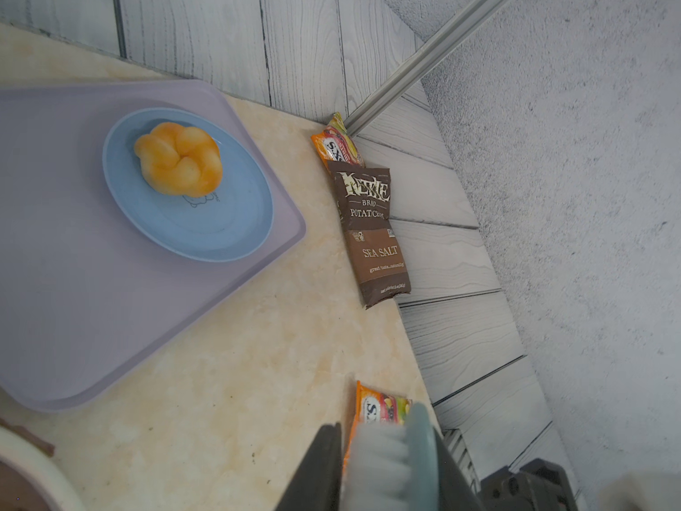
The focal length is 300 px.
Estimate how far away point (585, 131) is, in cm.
59.4
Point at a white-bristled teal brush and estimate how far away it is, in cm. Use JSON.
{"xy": [392, 472], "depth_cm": 7.0}
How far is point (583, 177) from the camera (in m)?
0.606
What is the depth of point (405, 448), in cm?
7.5
